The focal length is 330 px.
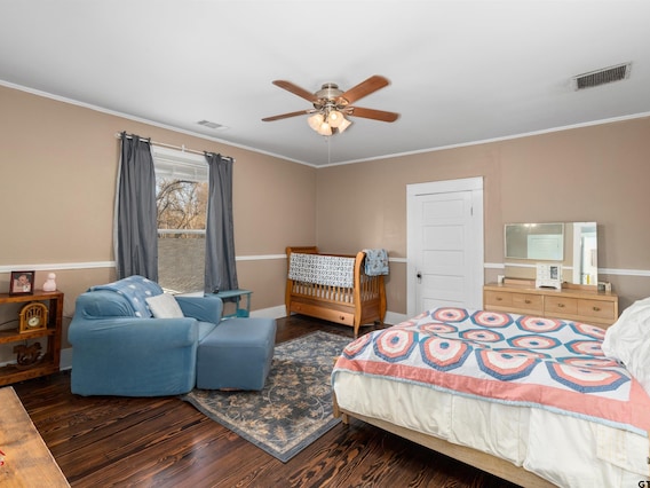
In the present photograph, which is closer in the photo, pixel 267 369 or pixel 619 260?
pixel 267 369

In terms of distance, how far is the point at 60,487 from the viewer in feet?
2.93

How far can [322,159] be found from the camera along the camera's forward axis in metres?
5.46

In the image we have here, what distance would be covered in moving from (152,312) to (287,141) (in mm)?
2716

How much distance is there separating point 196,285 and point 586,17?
4279 mm

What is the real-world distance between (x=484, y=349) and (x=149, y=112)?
367cm

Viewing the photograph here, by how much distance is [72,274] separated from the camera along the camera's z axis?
10.3 feet

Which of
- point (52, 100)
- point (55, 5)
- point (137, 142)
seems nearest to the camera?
point (55, 5)

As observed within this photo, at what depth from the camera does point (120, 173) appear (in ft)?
11.2

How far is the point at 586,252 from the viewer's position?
371 centimetres

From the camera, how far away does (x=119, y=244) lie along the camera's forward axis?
3.41 m

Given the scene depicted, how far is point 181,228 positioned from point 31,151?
160cm

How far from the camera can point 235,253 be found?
458cm

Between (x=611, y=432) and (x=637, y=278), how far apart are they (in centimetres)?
297

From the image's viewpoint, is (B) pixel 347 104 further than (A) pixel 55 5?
Yes

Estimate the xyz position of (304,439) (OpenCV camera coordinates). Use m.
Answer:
(-0.13, 1.23, 2.11)

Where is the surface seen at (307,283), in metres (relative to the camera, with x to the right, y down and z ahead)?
(-0.28, 0.60, 5.05)

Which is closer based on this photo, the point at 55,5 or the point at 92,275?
the point at 55,5

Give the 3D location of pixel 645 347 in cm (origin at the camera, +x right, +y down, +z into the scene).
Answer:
(146, 47, 159)

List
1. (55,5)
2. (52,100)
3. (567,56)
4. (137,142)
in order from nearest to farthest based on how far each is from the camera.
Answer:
(55,5) → (567,56) → (52,100) → (137,142)

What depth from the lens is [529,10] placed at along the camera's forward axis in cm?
192

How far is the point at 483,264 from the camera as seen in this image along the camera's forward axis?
14.3 ft

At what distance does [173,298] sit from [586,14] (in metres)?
3.70
